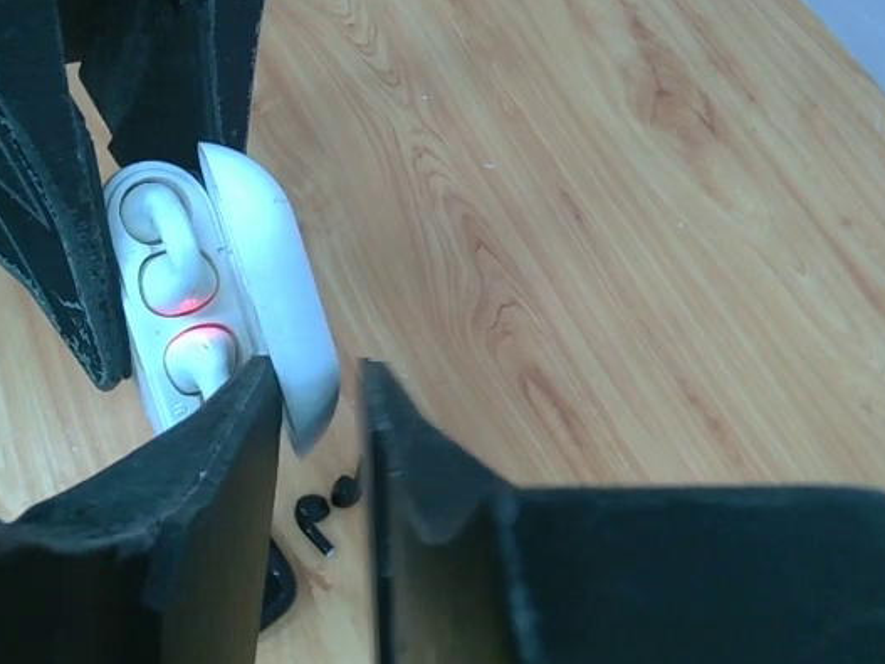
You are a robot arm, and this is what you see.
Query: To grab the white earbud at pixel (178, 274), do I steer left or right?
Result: Confirmed: left.
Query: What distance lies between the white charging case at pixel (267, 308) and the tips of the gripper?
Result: roughly 2.3 centimeters
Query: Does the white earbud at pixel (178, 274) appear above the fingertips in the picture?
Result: Yes.
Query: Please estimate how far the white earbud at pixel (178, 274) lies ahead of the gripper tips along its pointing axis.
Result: Around 0.9 centimeters to go.
